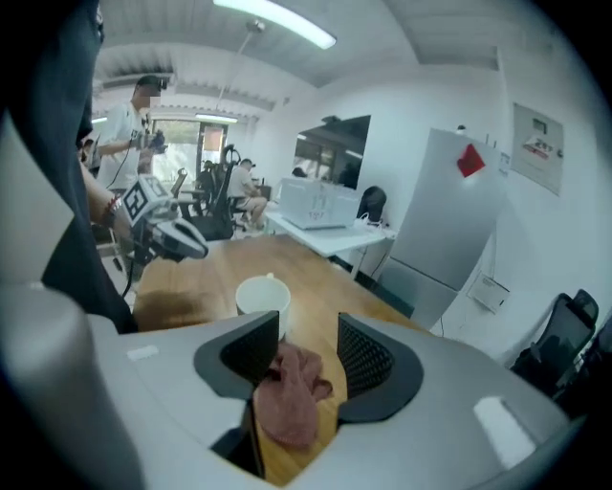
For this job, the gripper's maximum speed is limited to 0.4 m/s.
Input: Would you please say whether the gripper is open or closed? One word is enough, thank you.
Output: Open
Input: the depth at the spot at pixel x=320, y=317? Report lengths in m. Round it.
Output: around 0.3 meters
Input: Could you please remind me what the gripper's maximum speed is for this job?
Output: The gripper's maximum speed for this job is 0.4 m/s.
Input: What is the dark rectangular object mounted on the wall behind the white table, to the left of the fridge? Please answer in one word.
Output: Television
Input: how far is the mug at x=263, y=296 from the spot at pixel x=197, y=155 in real life
Report lengths in m. Round it.
Output: around 4.5 meters
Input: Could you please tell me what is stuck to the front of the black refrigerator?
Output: The refrigerator is actually light grey or white rather than black, and it has something red on its front.
Input: the depth at the spot at pixel x=197, y=155? Report lengths in m. Round it.
Output: around 2.9 meters
Input: Of the two, the mug at x=263, y=296 and the spot at pixel x=242, y=124, which is closest to the camera?
Output: the mug at x=263, y=296
